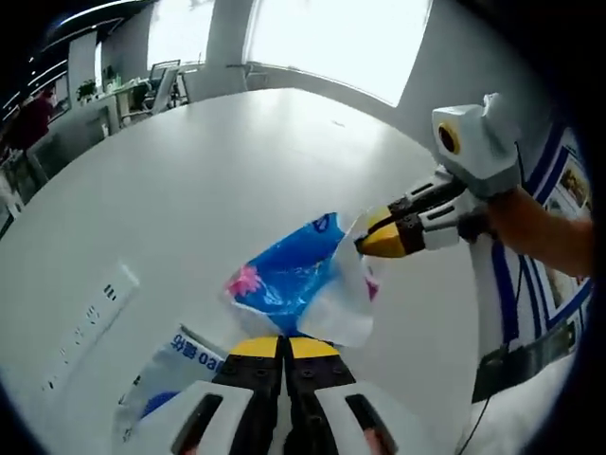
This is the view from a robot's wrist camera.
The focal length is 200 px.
The spot at pixel (141, 344) is how far from the spot at pixel (333, 136) (cm)?
65.5 cm
How far away from the viewer does the spot at pixel (141, 344) sit (cm)?
16.4 cm
closest to cam between the spot at pixel (333, 136) and the spot at pixel (272, 227)?
the spot at pixel (272, 227)
